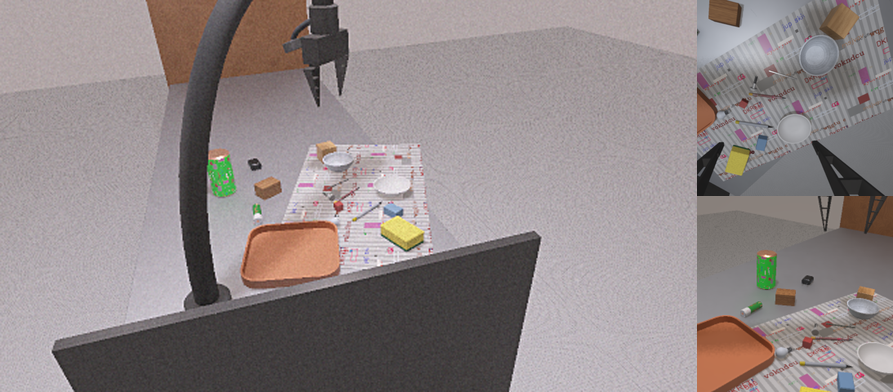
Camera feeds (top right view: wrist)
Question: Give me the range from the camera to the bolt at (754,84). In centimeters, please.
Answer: The bolt at (754,84) lies at roughly 35 centimeters from the camera.

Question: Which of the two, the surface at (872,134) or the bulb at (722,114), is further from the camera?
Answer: Comparing the bulb at (722,114) and the surface at (872,134), the more distant object is the surface at (872,134).

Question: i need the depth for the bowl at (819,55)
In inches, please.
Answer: The range from the camera to the bowl at (819,55) is 15 inches.

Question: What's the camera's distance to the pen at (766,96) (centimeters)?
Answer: Looking through the camera, the pen at (766,96) is about 38 centimeters away.

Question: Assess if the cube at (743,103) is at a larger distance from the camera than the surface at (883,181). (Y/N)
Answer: N

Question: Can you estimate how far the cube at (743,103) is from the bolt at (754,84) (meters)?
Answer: The distance of the bolt at (754,84) from the cube at (743,103) is about 0.06 meters.

